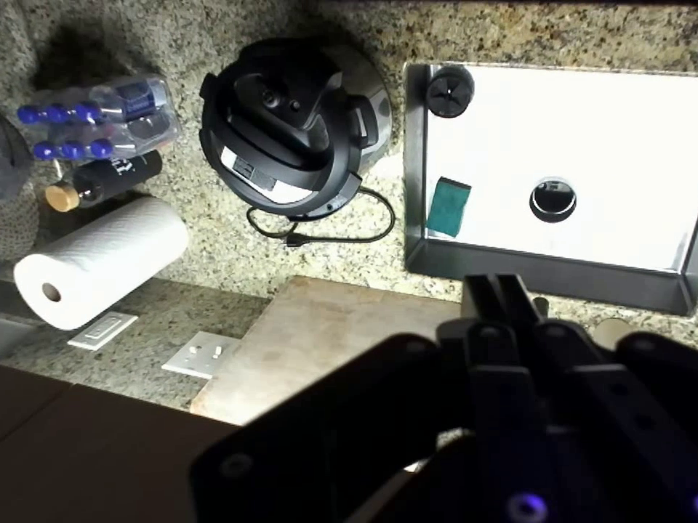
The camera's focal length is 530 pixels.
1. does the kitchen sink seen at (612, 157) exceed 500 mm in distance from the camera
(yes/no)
yes
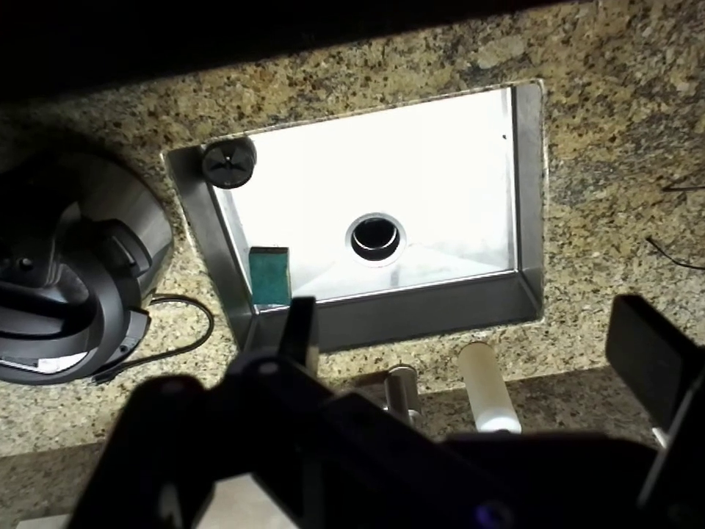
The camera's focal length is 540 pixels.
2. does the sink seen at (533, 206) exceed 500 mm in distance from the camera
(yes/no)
yes
